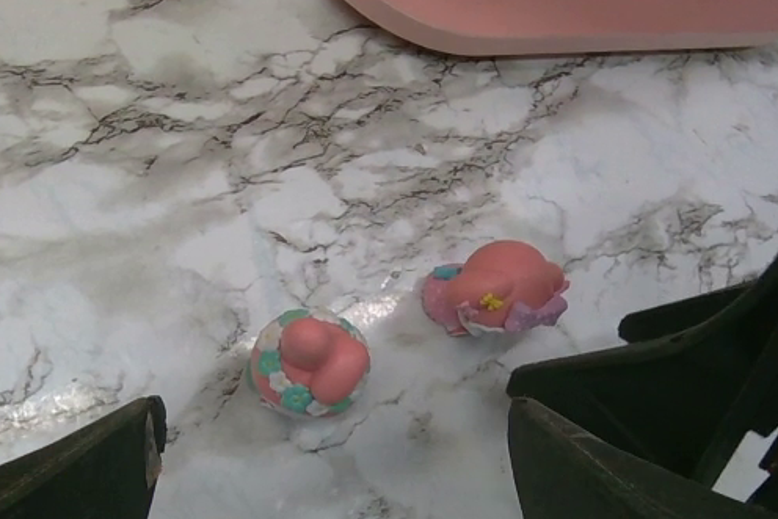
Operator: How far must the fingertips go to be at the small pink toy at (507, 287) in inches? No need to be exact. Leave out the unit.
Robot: 5
